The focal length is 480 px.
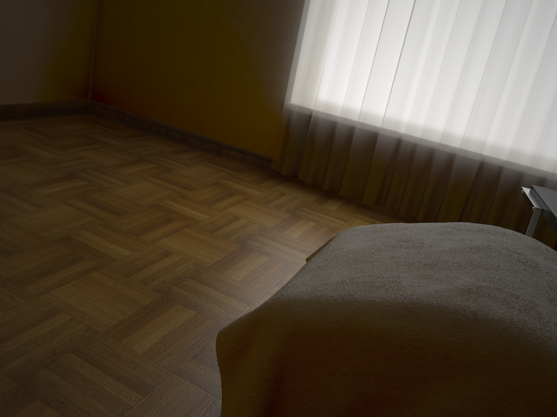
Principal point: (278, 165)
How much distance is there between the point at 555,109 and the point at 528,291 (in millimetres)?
1656

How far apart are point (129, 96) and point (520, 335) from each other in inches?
128

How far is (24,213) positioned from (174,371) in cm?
108

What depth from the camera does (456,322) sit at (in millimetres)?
844

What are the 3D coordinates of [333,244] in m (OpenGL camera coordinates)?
(0.16, -0.22, -1.35)

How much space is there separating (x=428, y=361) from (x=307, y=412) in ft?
0.98

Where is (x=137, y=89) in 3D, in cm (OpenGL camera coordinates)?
(-103, 56, -353)

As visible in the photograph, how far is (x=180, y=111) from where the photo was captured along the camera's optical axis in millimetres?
3397

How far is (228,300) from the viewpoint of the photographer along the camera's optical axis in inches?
64.5

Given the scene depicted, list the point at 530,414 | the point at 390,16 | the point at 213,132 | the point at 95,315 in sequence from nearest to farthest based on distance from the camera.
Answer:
the point at 530,414 → the point at 95,315 → the point at 390,16 → the point at 213,132

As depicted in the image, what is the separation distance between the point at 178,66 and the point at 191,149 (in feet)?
1.91

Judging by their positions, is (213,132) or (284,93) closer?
(284,93)

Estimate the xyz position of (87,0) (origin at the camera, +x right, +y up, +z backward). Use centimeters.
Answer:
(-138, 119, -348)

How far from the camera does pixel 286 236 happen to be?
2.23m

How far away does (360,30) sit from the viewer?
2.67 m

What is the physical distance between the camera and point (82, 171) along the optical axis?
253cm

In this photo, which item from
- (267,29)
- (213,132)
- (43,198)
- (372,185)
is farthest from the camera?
(213,132)

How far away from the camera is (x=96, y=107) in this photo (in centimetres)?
374

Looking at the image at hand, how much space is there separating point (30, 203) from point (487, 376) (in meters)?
1.89

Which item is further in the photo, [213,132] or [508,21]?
[213,132]

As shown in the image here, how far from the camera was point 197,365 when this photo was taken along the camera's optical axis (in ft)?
4.30

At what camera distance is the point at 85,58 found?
3.62 m
